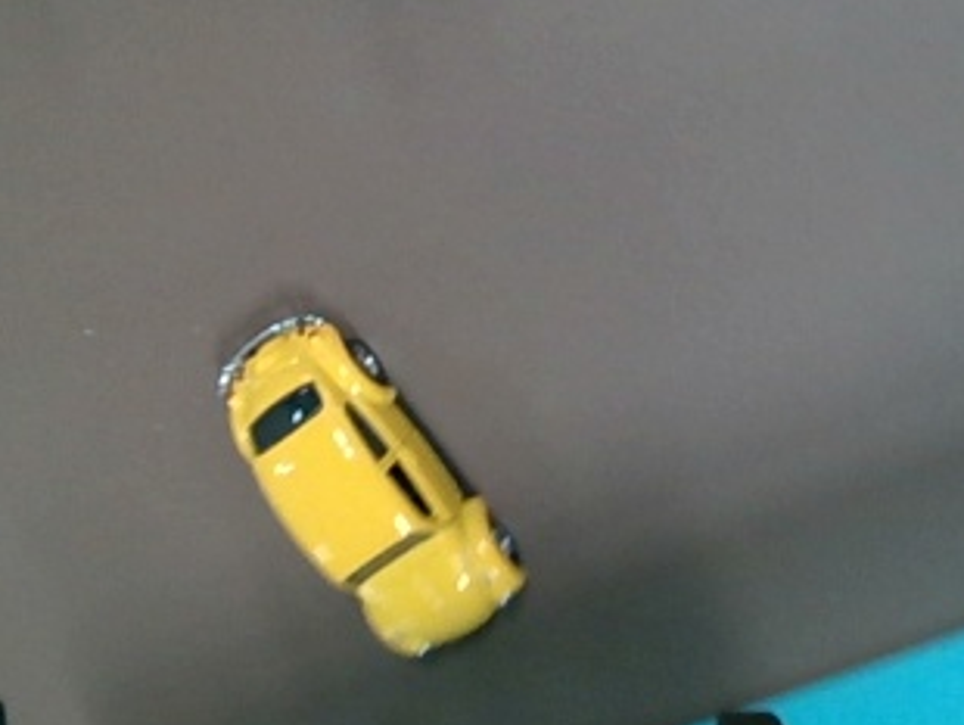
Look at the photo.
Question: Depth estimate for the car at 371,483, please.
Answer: Roughly 34.2 cm

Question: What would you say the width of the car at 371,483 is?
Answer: Roughly 4.9 cm

